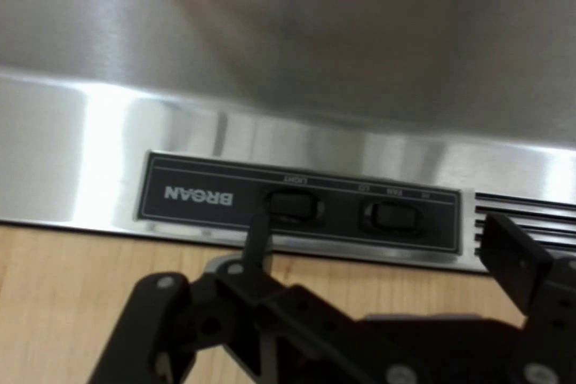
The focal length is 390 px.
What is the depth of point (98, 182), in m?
0.169
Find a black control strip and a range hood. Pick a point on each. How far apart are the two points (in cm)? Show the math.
Black control strip: at (204, 192), depth ≈ 17.3 cm
Range hood: at (471, 97), depth ≈ 16.9 cm
Gap in the image plane ≈ 12.4 cm
Depth gap = 17.3 − 16.9 = 0.4 cm
Straight-line distance = √(gap in the image plane² + depth gap²) = √(12.4² + 0.4²) = 12.4 cm
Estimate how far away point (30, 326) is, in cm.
15.8
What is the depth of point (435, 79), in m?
0.162
